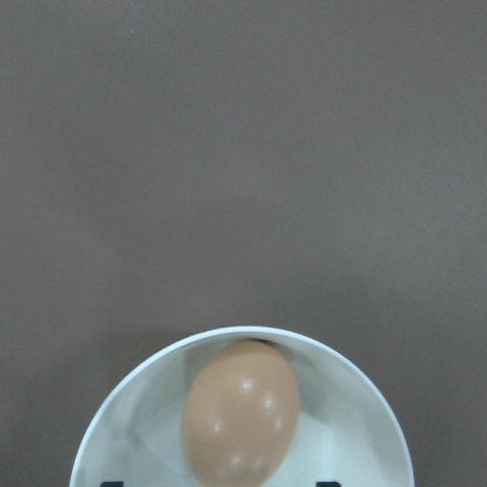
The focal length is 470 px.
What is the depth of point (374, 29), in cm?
22.2
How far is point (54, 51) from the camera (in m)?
0.208
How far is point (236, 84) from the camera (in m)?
0.215
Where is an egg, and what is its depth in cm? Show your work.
Position in the image: (242, 403)
Edge pixels: (183, 413), (298, 413)
Size in pixels = 298 - 183 = 115 px
Physical size ≈ 4.4 cm
Distance from the camera = focal length · physical size / size in pixels = 470 · 4.4 / 115 = 18.0 cm
